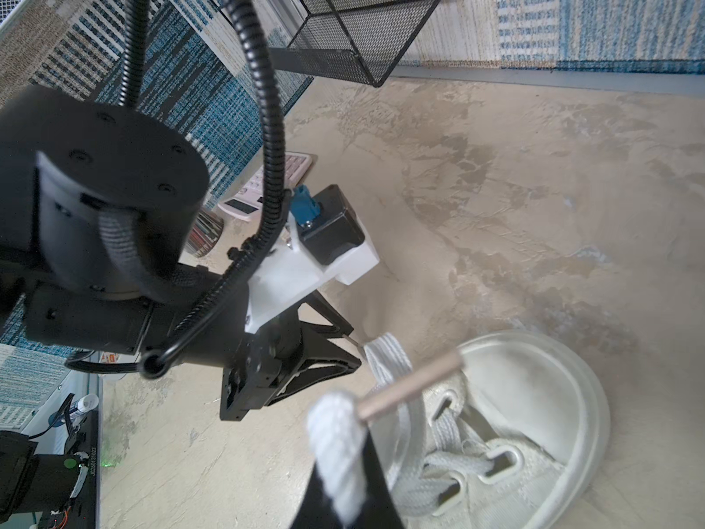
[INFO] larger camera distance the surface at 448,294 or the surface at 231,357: the surface at 448,294
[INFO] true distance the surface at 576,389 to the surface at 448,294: 118 millimeters
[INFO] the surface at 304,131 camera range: 544 millimeters
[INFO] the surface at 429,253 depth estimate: 292 millimeters
